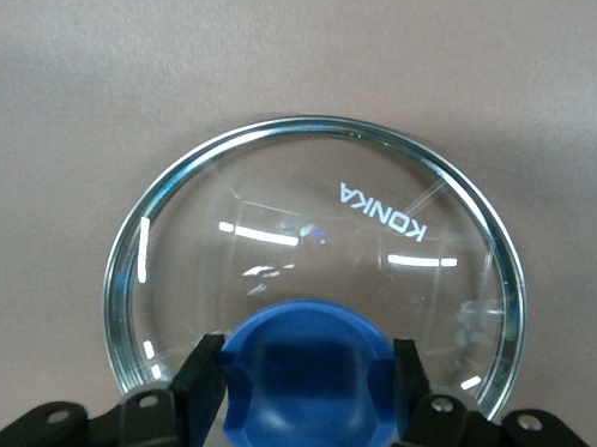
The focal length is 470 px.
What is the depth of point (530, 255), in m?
0.203
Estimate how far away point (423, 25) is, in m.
0.184
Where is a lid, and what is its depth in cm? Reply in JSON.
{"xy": [337, 210], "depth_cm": 19.2}
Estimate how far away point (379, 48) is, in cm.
18.6
